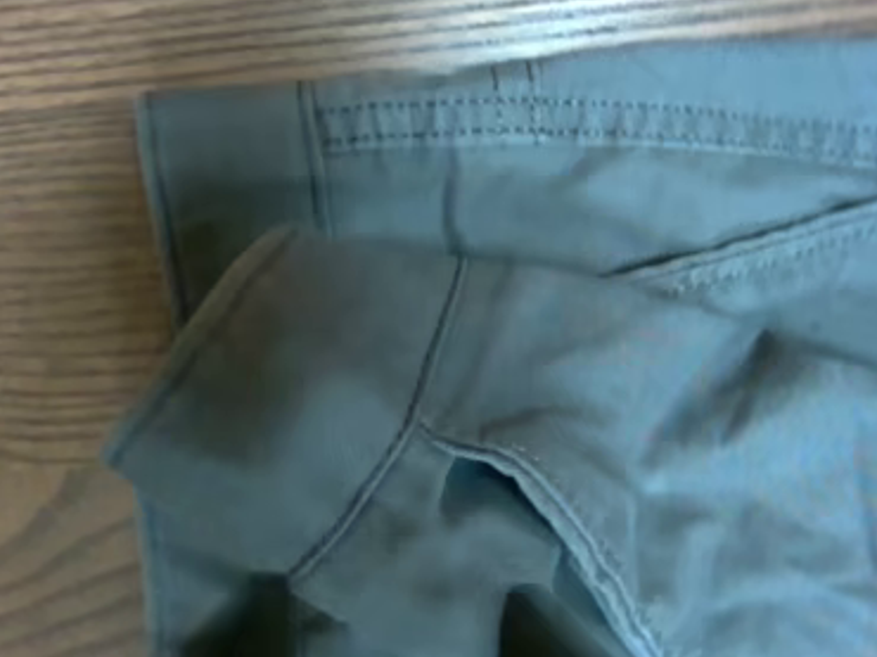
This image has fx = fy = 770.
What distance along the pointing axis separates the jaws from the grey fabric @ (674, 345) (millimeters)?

104 millimeters

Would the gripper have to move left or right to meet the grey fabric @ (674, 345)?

right

